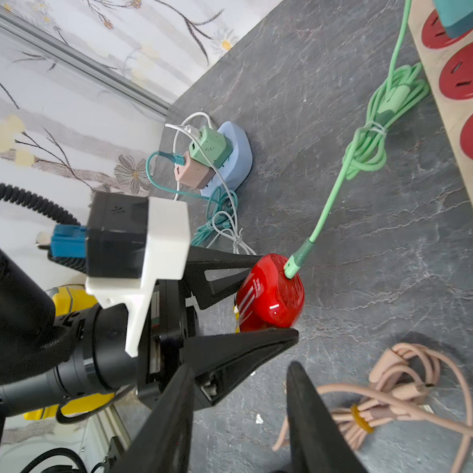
Need depth of the shaver from the camera. Use centimetres. -> 17.0 cm.
Do you know how wide the shaver is (centimetres)? -> 4.8 cm.
